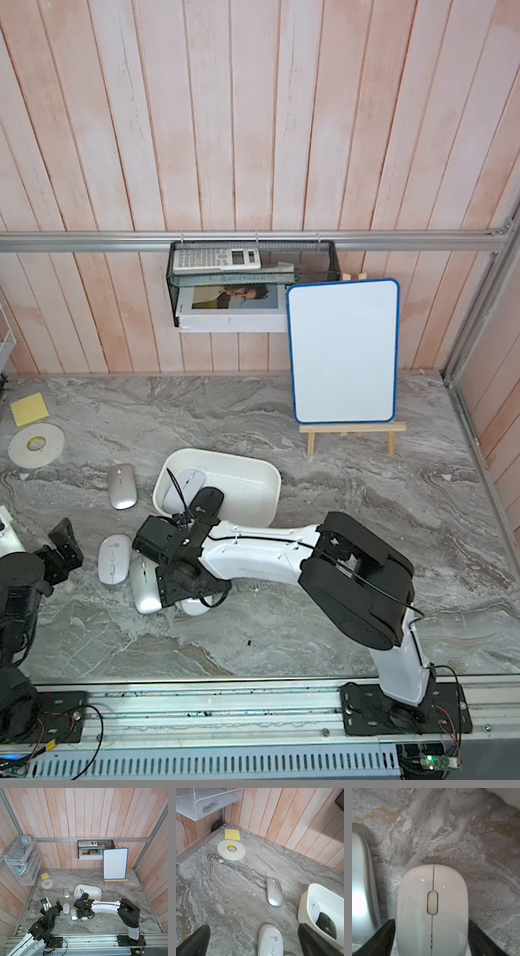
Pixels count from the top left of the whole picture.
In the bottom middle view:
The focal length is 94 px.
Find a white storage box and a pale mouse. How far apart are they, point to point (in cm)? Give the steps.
White storage box: at (302, 904), depth ≈ 29.1 cm
Pale mouse: at (270, 940), depth ≈ 21.7 cm
Gap in the image plane ≈ 12.6 cm
Depth gap = 29.1 - 21.7 = 7.4 cm
Total distance = √(gap in the image plane² + depth gap²) = √(12.6² + 7.4²) = 14.6 cm
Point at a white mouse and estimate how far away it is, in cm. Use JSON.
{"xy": [314, 905], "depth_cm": 31.3}
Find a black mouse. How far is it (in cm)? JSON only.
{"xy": [327, 924], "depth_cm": 27.9}
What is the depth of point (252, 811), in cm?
53.1
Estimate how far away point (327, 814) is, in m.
0.45
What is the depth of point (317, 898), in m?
0.35
